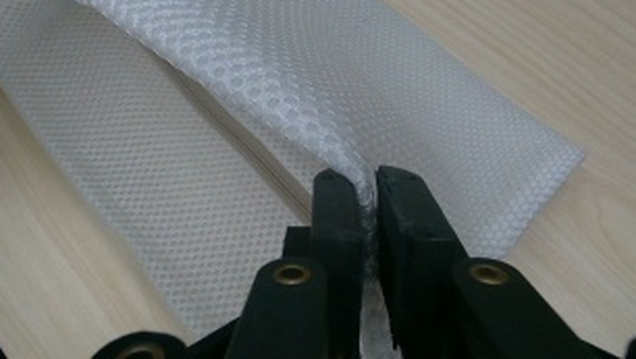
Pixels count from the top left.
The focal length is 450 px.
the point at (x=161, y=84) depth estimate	251 millimetres
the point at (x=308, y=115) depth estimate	100 millimetres
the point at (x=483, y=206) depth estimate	191 millimetres
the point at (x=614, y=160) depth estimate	234 millimetres
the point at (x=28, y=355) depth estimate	204 millimetres
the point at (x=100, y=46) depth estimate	259 millimetres
